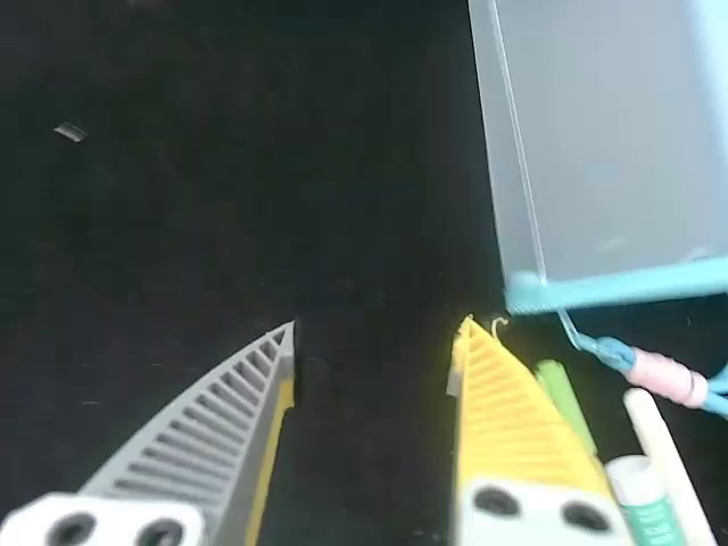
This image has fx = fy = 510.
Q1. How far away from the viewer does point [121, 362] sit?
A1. 249 millimeters.

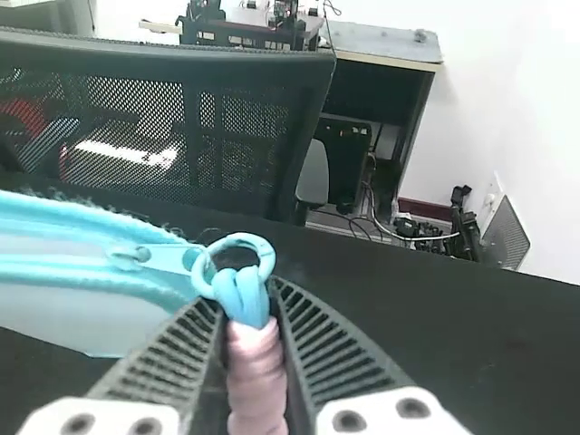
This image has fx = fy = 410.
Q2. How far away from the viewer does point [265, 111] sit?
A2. 451 millimeters.

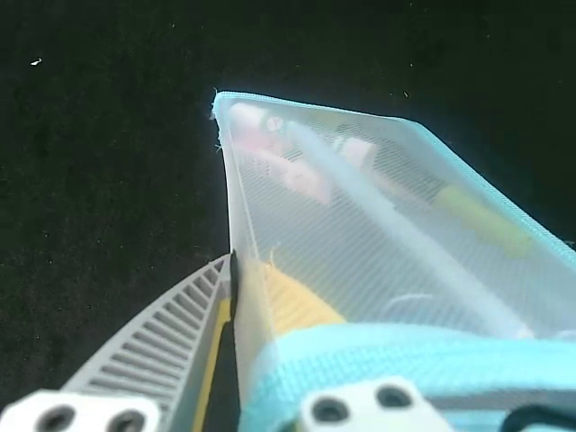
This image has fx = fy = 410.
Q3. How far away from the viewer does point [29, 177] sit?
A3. 254 millimeters.

